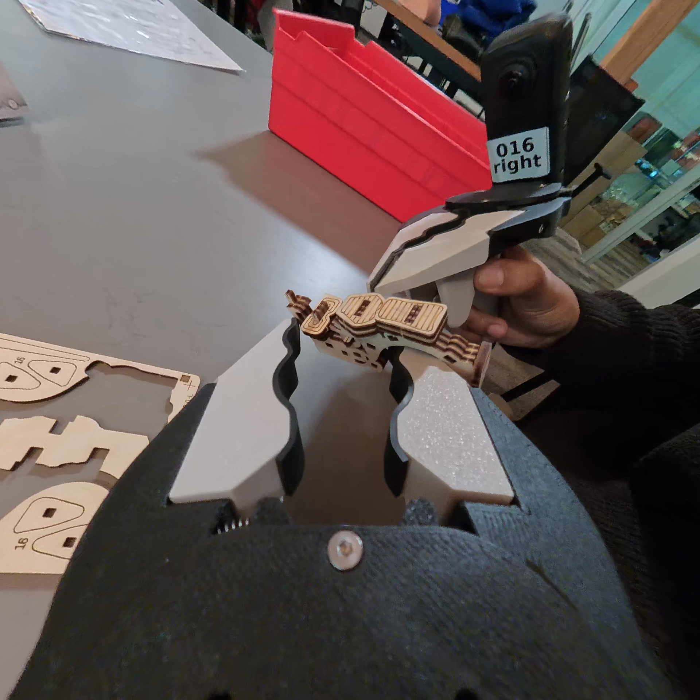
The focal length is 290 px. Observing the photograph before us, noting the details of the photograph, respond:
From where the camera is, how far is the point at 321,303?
13.4 cm

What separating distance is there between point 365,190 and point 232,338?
0.923ft

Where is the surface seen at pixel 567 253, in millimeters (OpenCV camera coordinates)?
(2326, -1035, 3142)

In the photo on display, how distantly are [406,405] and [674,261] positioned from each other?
318.8cm

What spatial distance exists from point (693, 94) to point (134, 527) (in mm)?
6591

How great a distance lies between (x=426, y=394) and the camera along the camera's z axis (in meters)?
0.09

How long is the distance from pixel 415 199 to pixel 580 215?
4.23m

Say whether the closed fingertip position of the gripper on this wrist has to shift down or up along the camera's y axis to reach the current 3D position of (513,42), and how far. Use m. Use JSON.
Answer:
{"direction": "up", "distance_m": 0.155}

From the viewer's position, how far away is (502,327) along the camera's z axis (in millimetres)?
208

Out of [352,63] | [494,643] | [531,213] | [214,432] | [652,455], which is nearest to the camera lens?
[494,643]

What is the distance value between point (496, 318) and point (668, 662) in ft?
0.62

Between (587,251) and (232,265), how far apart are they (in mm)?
4147

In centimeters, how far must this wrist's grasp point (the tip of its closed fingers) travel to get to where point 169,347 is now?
10.9

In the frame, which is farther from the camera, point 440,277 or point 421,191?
point 421,191

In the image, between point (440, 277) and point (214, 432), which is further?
point (440, 277)

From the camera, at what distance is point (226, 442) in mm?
74

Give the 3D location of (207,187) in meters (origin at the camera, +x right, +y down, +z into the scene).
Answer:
(-0.128, -0.146, 0.264)

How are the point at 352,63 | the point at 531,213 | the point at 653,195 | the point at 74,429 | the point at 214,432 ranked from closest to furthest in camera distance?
the point at 214,432 → the point at 74,429 → the point at 531,213 → the point at 352,63 → the point at 653,195

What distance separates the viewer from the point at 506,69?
17.1cm

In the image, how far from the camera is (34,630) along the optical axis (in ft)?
0.33

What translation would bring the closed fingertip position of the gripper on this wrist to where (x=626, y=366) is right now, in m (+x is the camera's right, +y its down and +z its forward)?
(0.233, 0.028, 0.095)

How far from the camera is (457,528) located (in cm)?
6.6

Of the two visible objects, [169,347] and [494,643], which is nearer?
[494,643]

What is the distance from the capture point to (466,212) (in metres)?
0.20

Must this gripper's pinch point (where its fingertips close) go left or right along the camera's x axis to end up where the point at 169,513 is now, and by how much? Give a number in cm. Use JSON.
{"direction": "left", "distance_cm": 3.6}

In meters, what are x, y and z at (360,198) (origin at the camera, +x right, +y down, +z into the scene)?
(0.014, -0.192, 0.373)

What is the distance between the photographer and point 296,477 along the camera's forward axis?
7.3 cm
